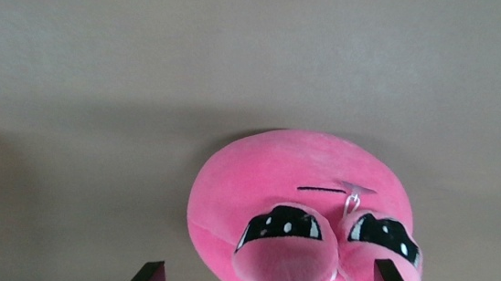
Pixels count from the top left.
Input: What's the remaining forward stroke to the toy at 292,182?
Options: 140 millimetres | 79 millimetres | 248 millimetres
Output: 79 millimetres
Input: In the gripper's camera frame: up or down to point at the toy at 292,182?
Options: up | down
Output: up
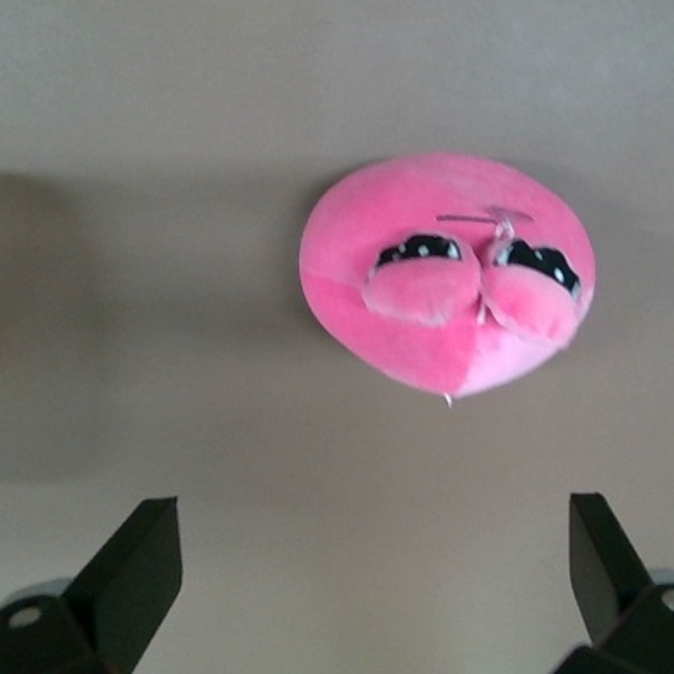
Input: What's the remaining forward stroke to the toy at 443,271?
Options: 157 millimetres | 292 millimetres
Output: 157 millimetres
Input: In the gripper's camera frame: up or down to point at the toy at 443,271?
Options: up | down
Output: up
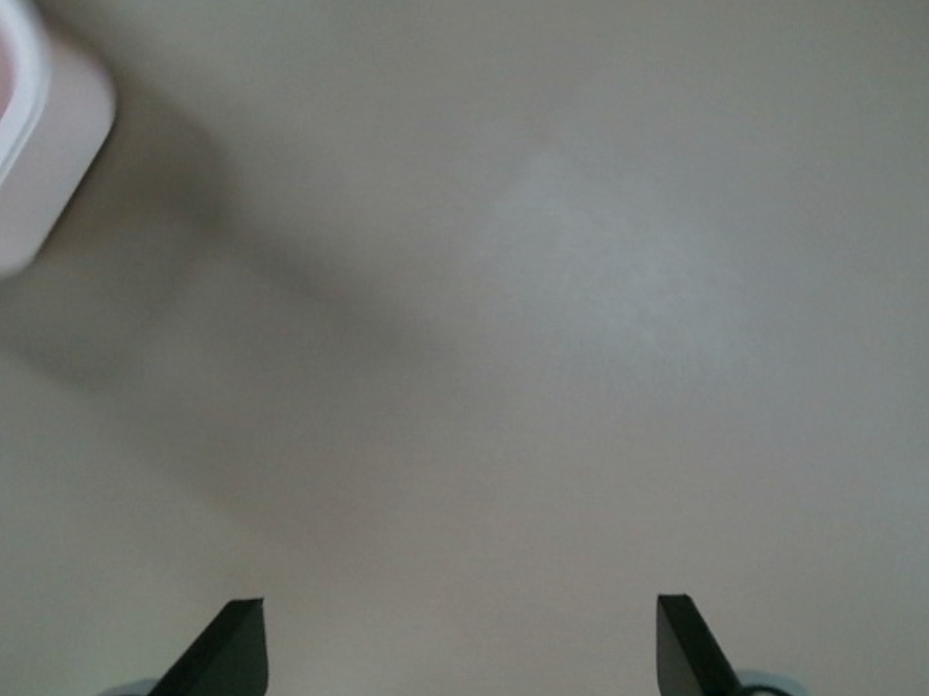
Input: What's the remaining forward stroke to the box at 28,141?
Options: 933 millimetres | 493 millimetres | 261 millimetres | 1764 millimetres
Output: 261 millimetres
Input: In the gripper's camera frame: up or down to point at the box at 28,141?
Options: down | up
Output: up
